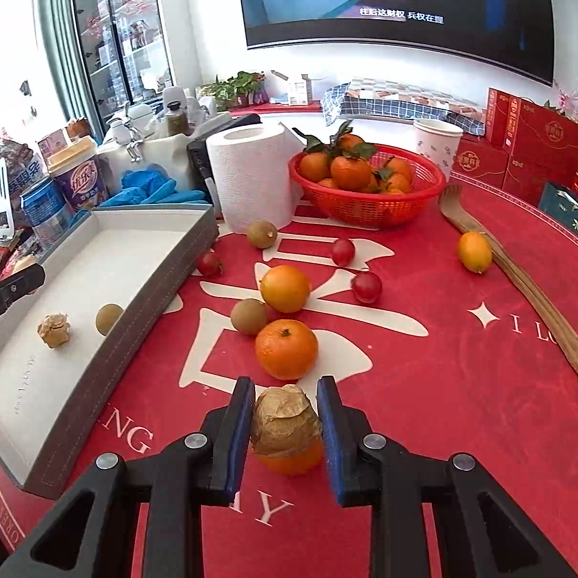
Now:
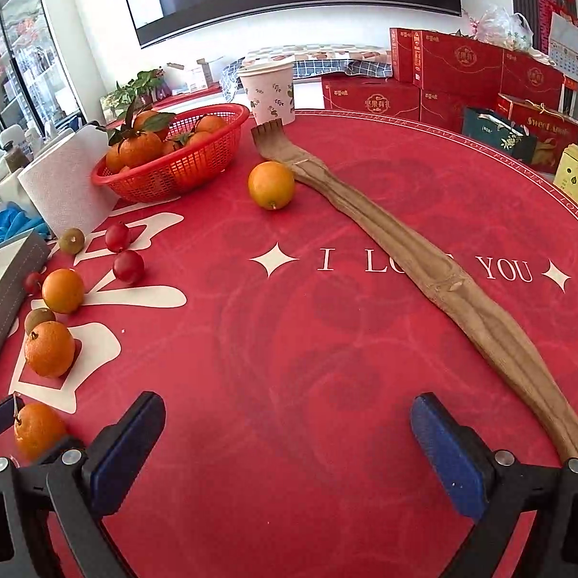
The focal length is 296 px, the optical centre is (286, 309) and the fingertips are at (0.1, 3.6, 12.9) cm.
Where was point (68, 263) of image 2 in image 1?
[252, 255]
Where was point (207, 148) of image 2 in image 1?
[424, 199]
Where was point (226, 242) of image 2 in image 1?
[443, 289]
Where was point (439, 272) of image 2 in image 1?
[576, 347]
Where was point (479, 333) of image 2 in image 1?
out of view
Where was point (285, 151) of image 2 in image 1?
[463, 217]
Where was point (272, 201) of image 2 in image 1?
[479, 267]
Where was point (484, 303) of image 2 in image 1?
out of view
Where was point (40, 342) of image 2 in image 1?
[297, 341]
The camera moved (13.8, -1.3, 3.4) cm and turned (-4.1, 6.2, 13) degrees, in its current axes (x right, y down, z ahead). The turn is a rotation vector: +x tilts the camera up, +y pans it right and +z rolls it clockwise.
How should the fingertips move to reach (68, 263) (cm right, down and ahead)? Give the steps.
In image 1: (252, 255)
Lens distortion: too large to triangulate
Depth ≈ 22.6 cm
Right of the camera ≈ -20.8 cm
Down from the camera ≈ -4.4 cm
Offset = (right, down, depth) - fingertips = (-20.8, -4.4, 22.6) - (0.1, 3.6, 12.9) = (-20.9, -8.0, 9.7) cm
Between the fingers? no
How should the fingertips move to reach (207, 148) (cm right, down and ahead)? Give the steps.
In image 1: (424, 199)
Lens distortion: too large to triangulate
Depth ≈ 21.1 cm
Right of the camera ≈ -6.4 cm
Down from the camera ≈ -13.2 cm
Offset = (right, down, depth) - fingertips = (-6.4, -13.2, 21.1) - (0.1, 3.6, 12.9) = (-6.5, -16.8, 8.2) cm
Between the fingers? no
